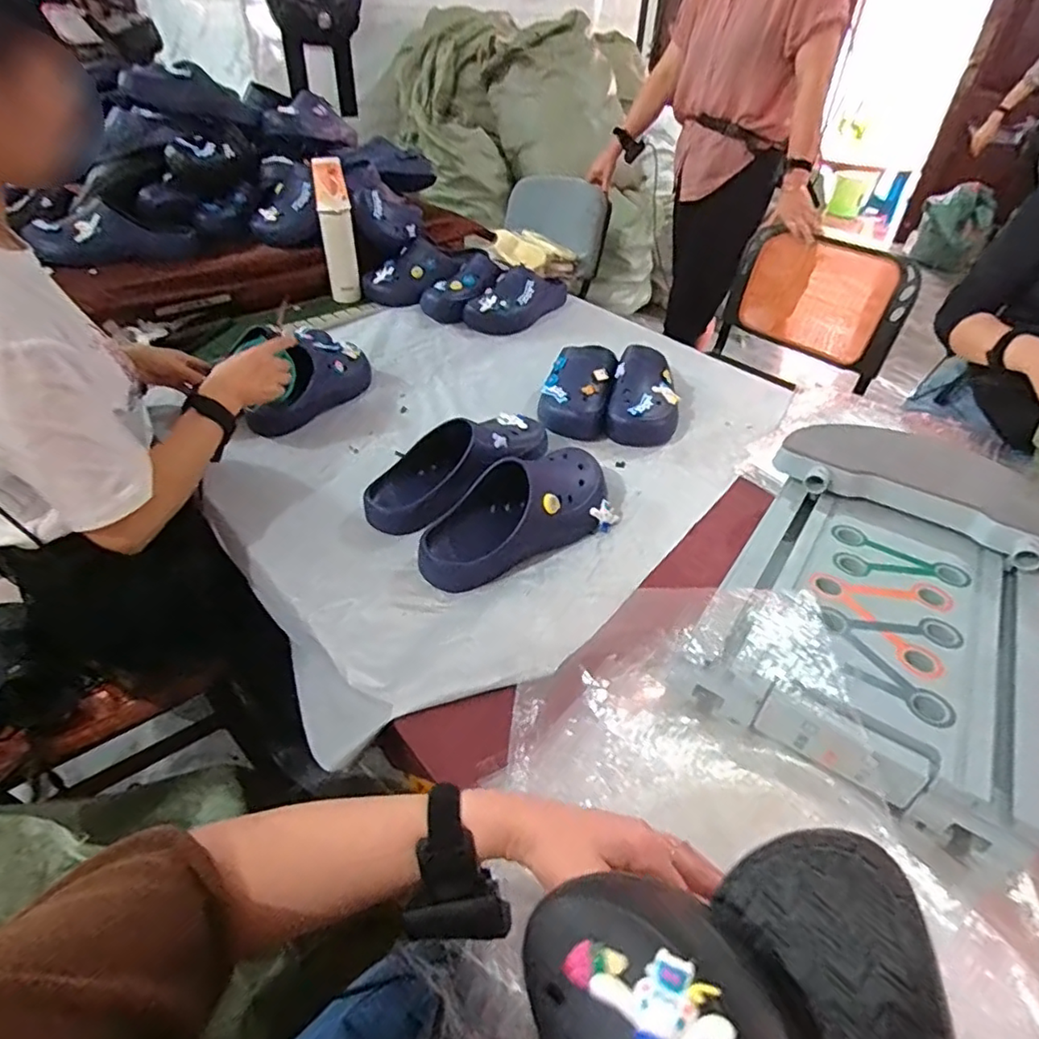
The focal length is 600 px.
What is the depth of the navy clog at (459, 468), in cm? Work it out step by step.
Endpoints: (368, 522), (533, 419)
Actual span ~ 27.4 cm
Span in pixels = sqrt((533 - 368)**2 + (522 - 419)**2) = 195 px
Distance from the camera = focal length * actual span / span in pixels = 600 * 27.4 / 195 = 84.3 cm
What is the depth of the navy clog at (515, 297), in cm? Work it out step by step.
Endpoints: (473, 330), (553, 279)
Actual span ~ 21.5 cm
Span in pixels = sqrt((553 - 473)**2 + (330 - 279)**2) = 95 px
Distance from the camera = focal length * actual span / span in pixels = 600 * 21.5 / 95 = 135.8 cm
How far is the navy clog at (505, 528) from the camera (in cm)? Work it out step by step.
Endpoints: (417, 559), (604, 474)
Actual span ~ 26.4 cm
Span in pixels = sqrt((604 - 417)**2 + (559 - 474)**2) = 205 px
Distance from the camera = focal length * actual span / span in pixels = 600 * 26.4 / 205 = 77.3 cm
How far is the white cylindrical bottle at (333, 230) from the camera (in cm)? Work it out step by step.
Endpoints: (326, 156), (345, 304)
Actual span ~ 32.3 cm
Span in pixels = sqrt((345 - 326)**2 + (304 - 156)**2) = 149 px
Distance from the camera = focal length * actual span / span in pixels = 600 * 32.3 / 149 = 130.1 cm
